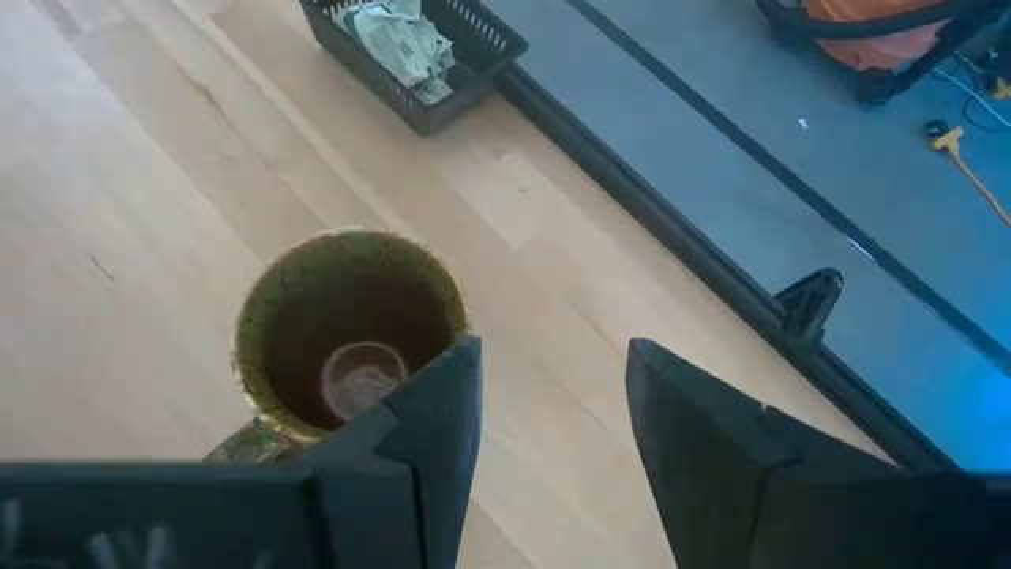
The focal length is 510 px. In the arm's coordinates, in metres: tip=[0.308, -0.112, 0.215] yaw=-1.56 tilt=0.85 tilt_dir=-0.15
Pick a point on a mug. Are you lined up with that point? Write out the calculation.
Mug: pixel (353, 315)
Going straight down, the gripper lands at: (452, 478)
Gap right in the image ≈ -0.064 m
Gap up in the image ≈ 0.079 m
Image right, in the arm's axes = (cos(yaw), sin(yaw)) = (cos(-1.56), sin(-1.56)) = (0.011, -1.000)
Image up, in the arm's axes = (-sin(yaw), cos(yaw)) = (1.000, 0.011)
Move = gap right · image right + gap up · image up = -0.064 · (0.011, -1.000) + 0.079 · (1.000, 0.011) = (0.078, 0.065) m
New position = tip + move = (0.308, -0.112) + (0.078, 0.065) = (0.386, -0.047) m
Distance to move = √(0.078² + 0.065²) = 0.102 m
Lined up (within 0.02 m)? 0.102 ≥ 0.02, so no
